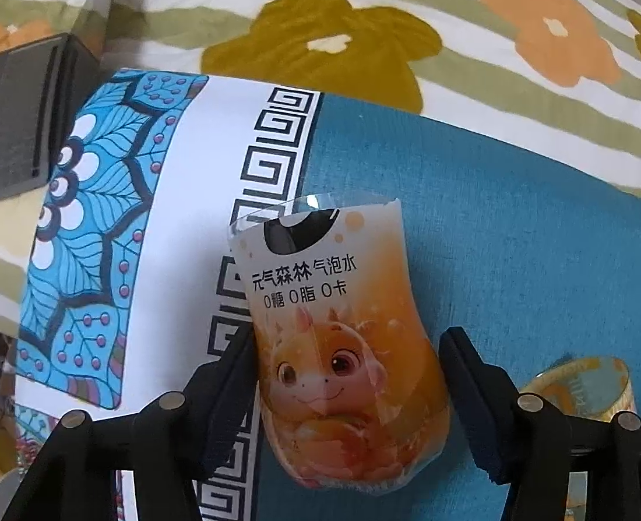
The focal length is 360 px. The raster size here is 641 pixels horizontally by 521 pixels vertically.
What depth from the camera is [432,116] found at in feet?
1.204

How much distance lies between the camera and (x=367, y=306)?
9.0 cm

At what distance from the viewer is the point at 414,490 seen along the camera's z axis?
0.446 feet

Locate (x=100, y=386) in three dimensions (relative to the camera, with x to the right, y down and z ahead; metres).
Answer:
(-0.101, 0.058, 0.134)

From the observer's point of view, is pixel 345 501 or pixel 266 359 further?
pixel 345 501

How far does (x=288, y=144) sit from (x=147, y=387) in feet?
0.409

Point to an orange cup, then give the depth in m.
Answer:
[349, 349], 0.088 m

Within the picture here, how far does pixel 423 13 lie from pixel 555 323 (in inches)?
17.42

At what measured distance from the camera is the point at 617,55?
1.344ft

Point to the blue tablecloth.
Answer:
[559,263]

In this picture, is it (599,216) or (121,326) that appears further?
(599,216)

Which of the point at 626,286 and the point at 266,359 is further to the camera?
the point at 626,286

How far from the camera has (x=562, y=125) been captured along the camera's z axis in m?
0.377

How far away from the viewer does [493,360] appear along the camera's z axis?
147mm

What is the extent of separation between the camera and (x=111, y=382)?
0.442 ft

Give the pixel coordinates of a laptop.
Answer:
(17, 117)

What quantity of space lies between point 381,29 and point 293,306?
0.427 meters

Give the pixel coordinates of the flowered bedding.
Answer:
(414, 0)

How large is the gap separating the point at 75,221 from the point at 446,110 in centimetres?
38.0

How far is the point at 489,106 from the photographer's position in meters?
0.376

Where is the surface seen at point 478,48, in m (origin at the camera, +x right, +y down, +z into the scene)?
(0.209, -0.285, 0.389)
